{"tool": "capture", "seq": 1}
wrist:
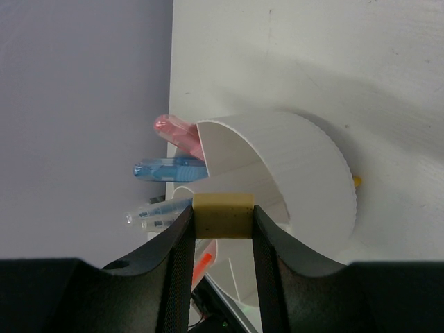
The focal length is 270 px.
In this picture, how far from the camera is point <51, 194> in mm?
452 mm
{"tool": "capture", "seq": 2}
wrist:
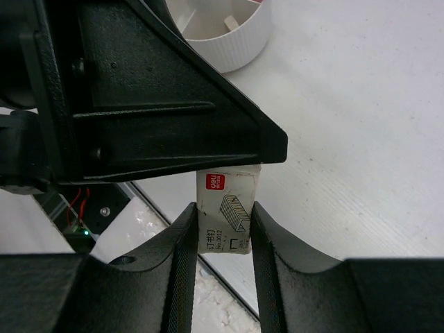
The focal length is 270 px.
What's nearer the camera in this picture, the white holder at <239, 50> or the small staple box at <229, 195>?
the small staple box
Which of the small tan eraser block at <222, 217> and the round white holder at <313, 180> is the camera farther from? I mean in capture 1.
the round white holder
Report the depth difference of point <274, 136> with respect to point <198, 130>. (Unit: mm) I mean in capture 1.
-27 mm
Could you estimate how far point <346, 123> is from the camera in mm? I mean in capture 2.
353 mm
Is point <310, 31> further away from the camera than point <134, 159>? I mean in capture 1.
nope
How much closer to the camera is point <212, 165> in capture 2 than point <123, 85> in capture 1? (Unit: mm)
318 mm
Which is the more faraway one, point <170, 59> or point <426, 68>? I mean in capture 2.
point <426, 68>
